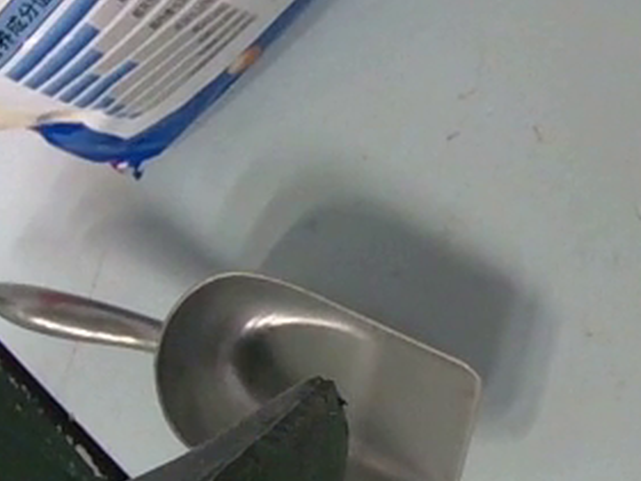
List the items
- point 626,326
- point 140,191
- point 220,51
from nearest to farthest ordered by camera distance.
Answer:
1. point 626,326
2. point 220,51
3. point 140,191

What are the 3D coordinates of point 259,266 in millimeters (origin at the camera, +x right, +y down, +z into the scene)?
(-24, 12, 462)

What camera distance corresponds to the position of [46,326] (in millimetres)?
458

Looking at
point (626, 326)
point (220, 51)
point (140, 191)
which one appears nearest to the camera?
point (626, 326)

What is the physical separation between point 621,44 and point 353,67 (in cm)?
11.9

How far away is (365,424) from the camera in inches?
16.58

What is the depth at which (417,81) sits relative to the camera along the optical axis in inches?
16.84

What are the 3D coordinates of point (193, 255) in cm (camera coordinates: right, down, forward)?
(-5.4, 0.7, 47.9)

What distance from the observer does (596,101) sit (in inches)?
15.27

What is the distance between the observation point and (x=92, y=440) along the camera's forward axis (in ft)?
1.653

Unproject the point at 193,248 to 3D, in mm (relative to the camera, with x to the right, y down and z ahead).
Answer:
(-54, 4, 480)

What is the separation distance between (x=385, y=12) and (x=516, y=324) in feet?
0.481

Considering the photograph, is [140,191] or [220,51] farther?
[140,191]

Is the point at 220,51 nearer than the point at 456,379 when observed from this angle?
No

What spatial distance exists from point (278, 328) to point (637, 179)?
16.8 cm

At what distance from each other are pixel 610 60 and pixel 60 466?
12.59 inches

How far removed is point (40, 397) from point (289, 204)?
0.534 feet

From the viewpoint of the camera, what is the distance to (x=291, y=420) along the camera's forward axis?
12.9 centimetres

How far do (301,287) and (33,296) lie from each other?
0.402 ft

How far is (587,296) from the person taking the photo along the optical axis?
38.6cm

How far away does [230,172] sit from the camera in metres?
0.472

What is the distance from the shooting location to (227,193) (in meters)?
0.472
